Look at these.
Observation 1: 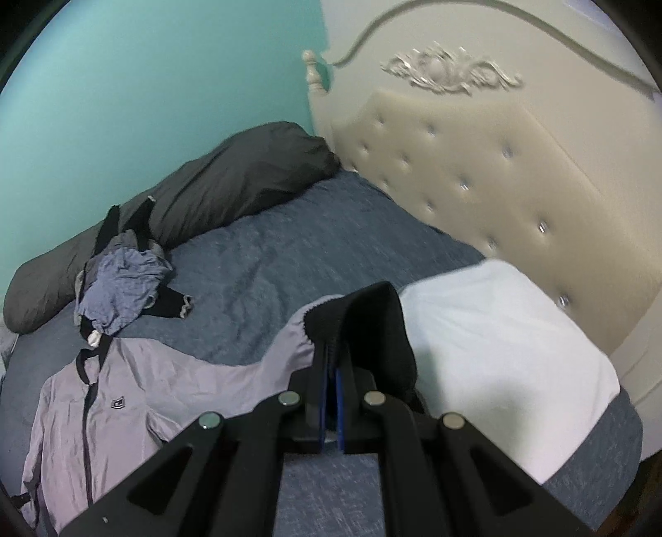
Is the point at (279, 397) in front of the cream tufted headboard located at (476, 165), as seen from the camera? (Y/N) Y.
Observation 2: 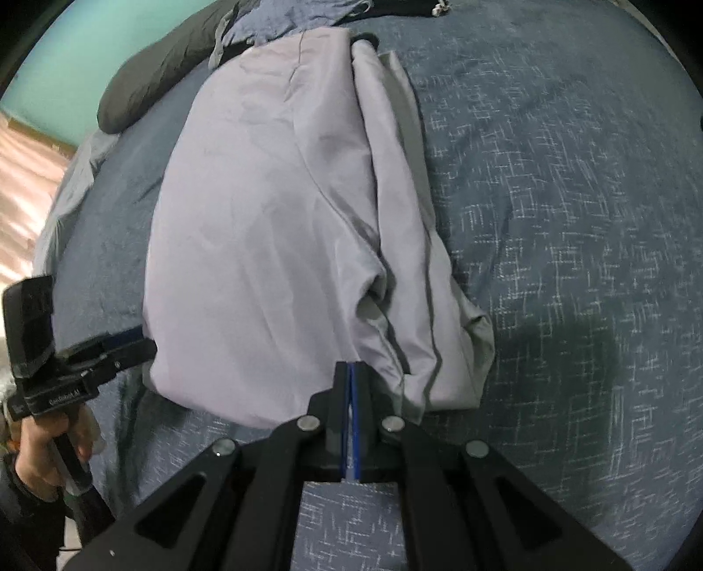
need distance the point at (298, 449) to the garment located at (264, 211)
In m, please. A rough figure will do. Approx. 0.12m.
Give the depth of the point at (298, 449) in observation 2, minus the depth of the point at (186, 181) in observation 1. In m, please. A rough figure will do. -0.65m.
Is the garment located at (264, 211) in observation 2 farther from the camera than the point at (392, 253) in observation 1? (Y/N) N.
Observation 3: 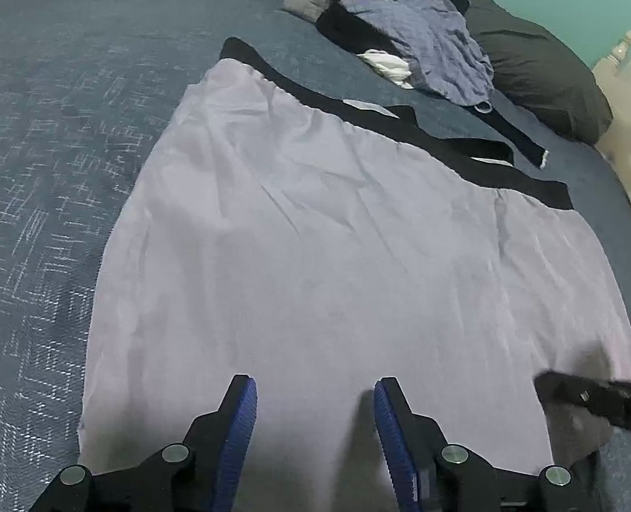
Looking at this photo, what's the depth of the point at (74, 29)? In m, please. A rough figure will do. Approx. 0.28m.
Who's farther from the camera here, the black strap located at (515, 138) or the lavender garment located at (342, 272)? The black strap.
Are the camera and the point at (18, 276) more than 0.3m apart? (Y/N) N.
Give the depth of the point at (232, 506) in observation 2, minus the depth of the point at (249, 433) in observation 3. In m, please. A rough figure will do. -0.05m.
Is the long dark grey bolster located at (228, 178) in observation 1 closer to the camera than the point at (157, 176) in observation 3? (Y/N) N.
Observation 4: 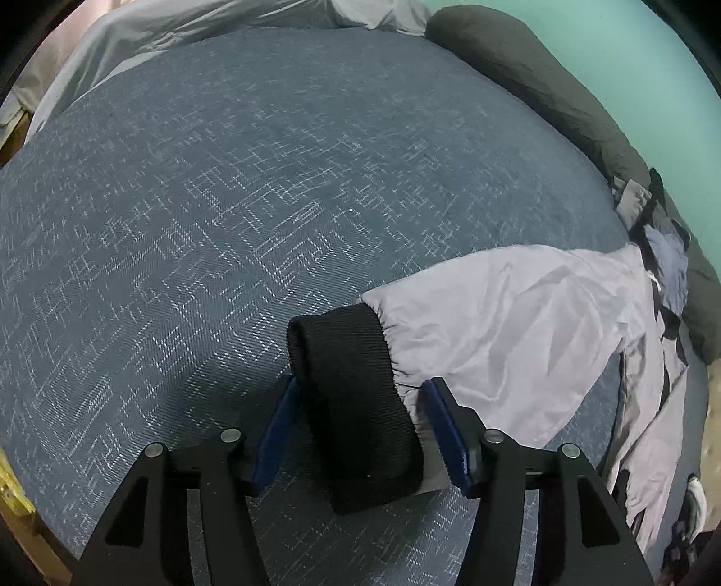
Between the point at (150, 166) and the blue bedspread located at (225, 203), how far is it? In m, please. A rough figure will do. Approx. 0.08m.
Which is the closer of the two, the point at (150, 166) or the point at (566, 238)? The point at (150, 166).
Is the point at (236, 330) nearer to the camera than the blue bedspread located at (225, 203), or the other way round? The point at (236, 330).
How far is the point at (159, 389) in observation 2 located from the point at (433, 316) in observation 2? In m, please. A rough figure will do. Approx. 0.20m.
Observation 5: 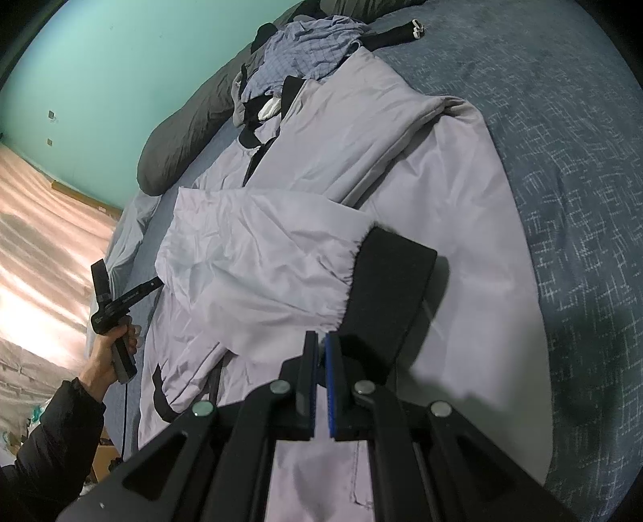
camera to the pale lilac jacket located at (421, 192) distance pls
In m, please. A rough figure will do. Approx. 0.14m.
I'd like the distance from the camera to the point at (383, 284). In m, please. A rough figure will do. Approx. 0.12m.
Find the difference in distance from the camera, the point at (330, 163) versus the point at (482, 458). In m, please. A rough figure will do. Approx. 0.14m.
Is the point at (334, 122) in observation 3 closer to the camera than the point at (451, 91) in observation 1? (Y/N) Y.
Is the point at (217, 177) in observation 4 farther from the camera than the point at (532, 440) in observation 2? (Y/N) Y.
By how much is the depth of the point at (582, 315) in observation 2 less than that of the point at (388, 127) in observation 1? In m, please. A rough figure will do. 0.46m.
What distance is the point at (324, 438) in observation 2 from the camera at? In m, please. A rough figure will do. Approx. 0.08m.
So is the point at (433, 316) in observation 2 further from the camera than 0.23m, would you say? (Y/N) N.
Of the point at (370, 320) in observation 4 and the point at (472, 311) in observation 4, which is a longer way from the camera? The point at (472, 311) in observation 4.
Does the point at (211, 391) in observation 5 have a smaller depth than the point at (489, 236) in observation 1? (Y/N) Y.
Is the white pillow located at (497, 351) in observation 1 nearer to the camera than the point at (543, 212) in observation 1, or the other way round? The white pillow located at (497, 351) in observation 1.
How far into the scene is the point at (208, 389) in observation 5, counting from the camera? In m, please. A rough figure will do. Approx. 0.21m.
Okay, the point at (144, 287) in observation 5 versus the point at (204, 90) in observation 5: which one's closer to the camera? The point at (144, 287) in observation 5.
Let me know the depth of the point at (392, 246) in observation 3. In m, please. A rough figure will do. Approx. 0.19m.
